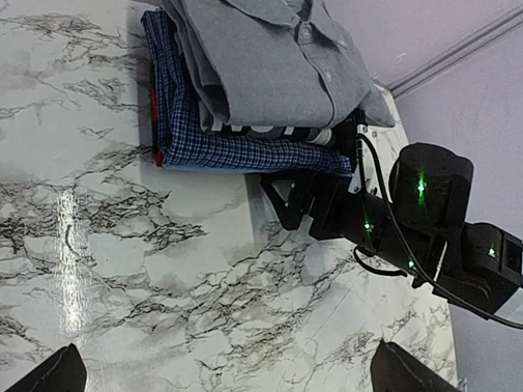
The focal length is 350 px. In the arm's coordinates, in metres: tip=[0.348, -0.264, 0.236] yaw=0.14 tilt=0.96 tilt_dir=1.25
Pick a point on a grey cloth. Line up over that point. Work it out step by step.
Grey cloth: pixel (270, 59)
Spot straight below the gripper: (90, 335)
Offset right in the image ~ 0.104 m
Offset up in the image ~ 0.238 m
Image right, in the arm's axes = (cos(yaw), sin(yaw)) = (cos(0.14), sin(0.14)) = (0.990, 0.140)
Image up, in the arm's axes = (-sin(yaw), cos(yaw)) = (-0.140, 0.990)
Move = offset right * image right + offset up * image up = 0.104 * (0.990, 0.140) + 0.238 * (-0.140, 0.990) = (0.070, 0.250) m
Target = tip + move = (0.348, -0.264) + (0.070, 0.250) = (0.418, -0.014) m
Distance to move = sqrt(0.070**2 + 0.250**2) = 0.260 m
Lined up before moving (within 0.02 m)? 0.260 >= 0.02, so no
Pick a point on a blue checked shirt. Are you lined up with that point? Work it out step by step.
Blue checked shirt: pixel (187, 147)
Spot straight below the gripper: (90, 335)
Offset right in the image ~ 0.056 m
Offset up in the image ~ 0.164 m
Image right, in the arm's axes = (cos(yaw), sin(yaw)) = (cos(0.14), sin(0.14)) = (0.990, 0.140)
Image up, in the arm's axes = (-sin(yaw), cos(yaw)) = (-0.140, 0.990)
Move = offset right * image right + offset up * image up = 0.056 * (0.990, 0.140) + 0.164 * (-0.140, 0.990) = (0.032, 0.170) m
Target = tip + move = (0.348, -0.264) + (0.032, 0.170) = (0.380, -0.094) m
Distance to move = sqrt(0.032**2 + 0.170**2) = 0.173 m
Lined up (within 0.02 m)? 0.173 >= 0.02, so no
